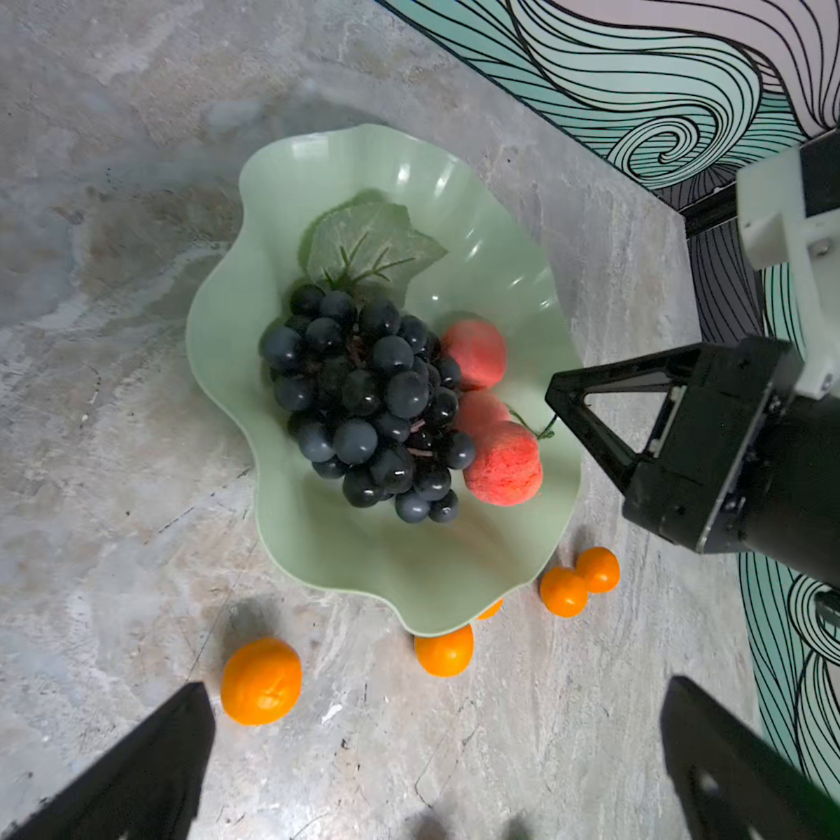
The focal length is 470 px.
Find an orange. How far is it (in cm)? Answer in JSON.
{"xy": [260, 680], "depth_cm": 18.9}
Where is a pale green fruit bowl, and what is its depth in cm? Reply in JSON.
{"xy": [437, 570], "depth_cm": 23.7}
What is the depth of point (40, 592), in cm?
17.3
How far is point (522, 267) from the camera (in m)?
0.29
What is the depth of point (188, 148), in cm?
23.2
